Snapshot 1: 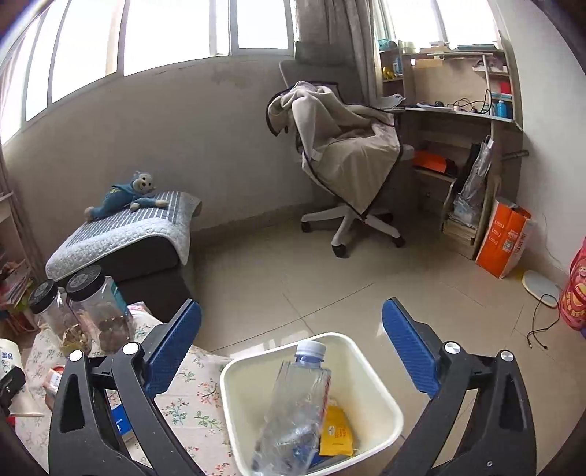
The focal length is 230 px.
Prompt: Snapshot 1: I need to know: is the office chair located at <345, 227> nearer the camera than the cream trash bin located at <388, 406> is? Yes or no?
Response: no

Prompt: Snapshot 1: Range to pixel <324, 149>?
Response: Close to 81.3 centimeters.

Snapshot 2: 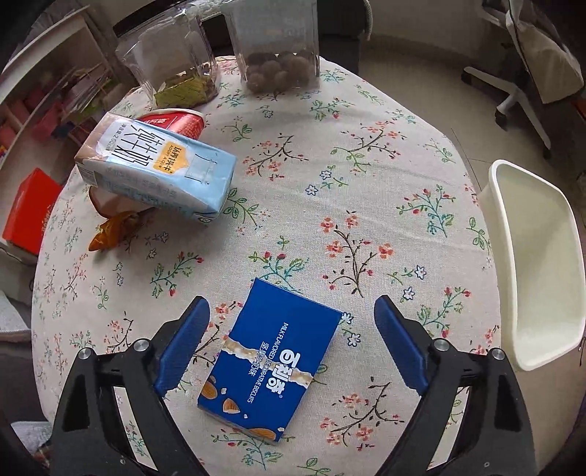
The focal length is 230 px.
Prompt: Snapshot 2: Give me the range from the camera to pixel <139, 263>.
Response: Looks like 16.5 centimeters.

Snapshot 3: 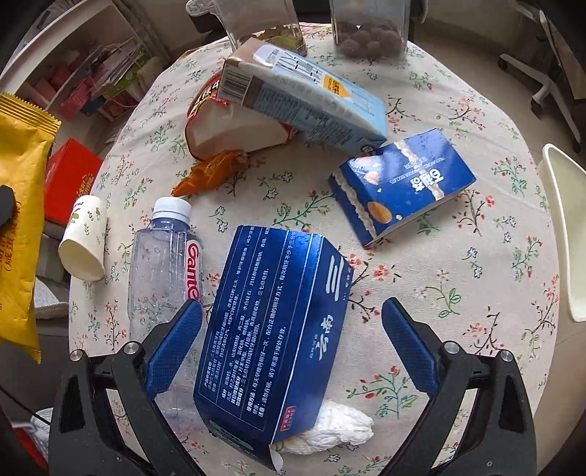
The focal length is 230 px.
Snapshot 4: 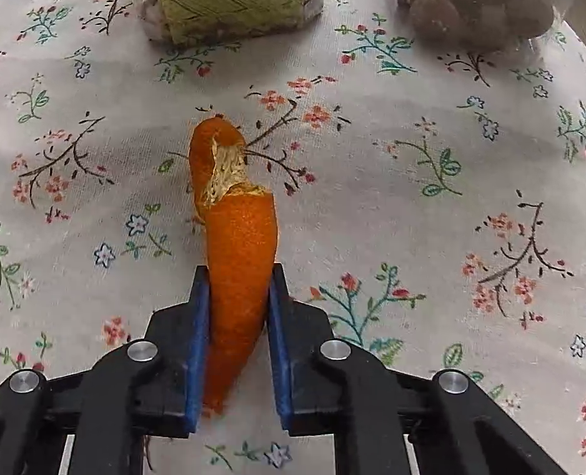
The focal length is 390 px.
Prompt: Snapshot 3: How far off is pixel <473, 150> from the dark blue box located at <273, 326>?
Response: Looks like 21.8 centimeters.

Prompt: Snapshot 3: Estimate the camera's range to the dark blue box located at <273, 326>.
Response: I'd say 9.6 centimeters.

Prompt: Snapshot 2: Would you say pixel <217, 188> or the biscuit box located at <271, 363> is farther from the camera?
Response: Pixel <217, 188>, I'd say.

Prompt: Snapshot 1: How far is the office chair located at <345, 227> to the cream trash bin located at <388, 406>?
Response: roughly 92.4 centimeters

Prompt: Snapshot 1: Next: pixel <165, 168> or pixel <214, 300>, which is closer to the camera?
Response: Pixel <214, 300> is closest.

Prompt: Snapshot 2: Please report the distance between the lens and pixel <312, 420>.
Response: About 11.0 centimeters.

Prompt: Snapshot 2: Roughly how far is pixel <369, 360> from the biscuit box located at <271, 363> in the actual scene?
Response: Roughly 6.2 centimeters.

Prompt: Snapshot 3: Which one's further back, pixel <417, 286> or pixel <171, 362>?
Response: That's pixel <417, 286>.

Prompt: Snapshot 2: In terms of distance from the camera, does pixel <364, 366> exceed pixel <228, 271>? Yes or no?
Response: no

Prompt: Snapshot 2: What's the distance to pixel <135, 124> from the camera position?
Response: Its depth is about 11.8 centimeters.

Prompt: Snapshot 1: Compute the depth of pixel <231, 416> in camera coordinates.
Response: About 23.0 centimeters from the camera.

